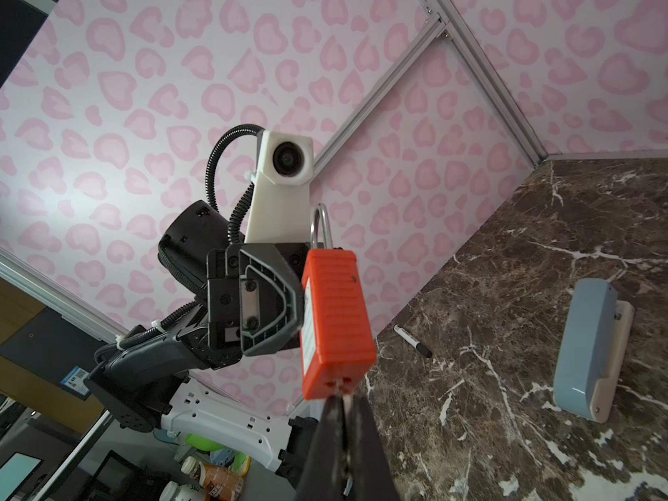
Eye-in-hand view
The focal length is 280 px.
So which is further, point (409,268) or point (375,18)?

Point (409,268).

Estimate the true distance between point (658,51) and point (594,16). [millimetres]

98 mm.

Along the viewing direction, how far away is point (255,190)? [millimetres]

199 mm.

Measured from the camera, is point (594,16) farther than point (528,119)? (yes/no)

No.

What's the as-the-crow-flies distance from point (255,190) to point (375,18)? [millimetres]

618 mm.

Estimate the real-world distance between point (528,119) and point (409,268). [millimetres]

443 mm.

